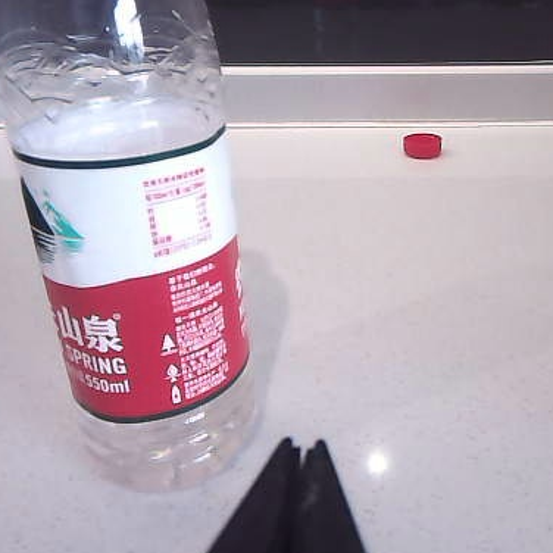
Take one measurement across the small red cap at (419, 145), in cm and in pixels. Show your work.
Physical size ~ 3.1 cm
Edges: (403, 145), (440, 145)
Apparent size = 440 - 403 = 37 px
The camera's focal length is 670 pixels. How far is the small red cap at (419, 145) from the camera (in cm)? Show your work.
Depth = focal length * physical size / apparent size = 670 * 3.1 / 37 = 56.1 cm
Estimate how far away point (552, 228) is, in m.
0.441
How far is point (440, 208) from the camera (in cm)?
47.5
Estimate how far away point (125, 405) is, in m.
0.222
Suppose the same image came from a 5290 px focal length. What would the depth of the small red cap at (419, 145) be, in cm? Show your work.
Depth = focal length * physical size / apparent size = 5290 * 3.1 / 37 = 443.2 cm
